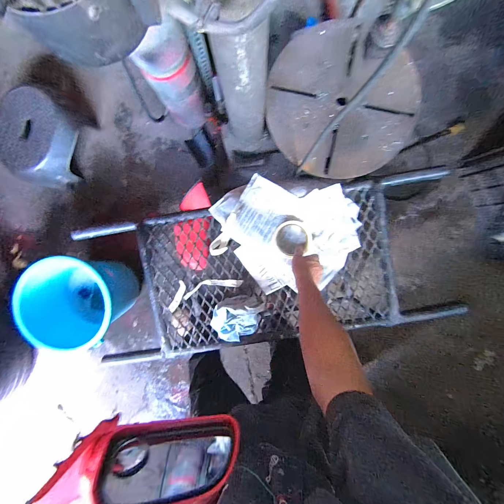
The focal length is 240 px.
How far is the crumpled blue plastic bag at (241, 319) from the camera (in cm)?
64.5
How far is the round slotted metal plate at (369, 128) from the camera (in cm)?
63.5
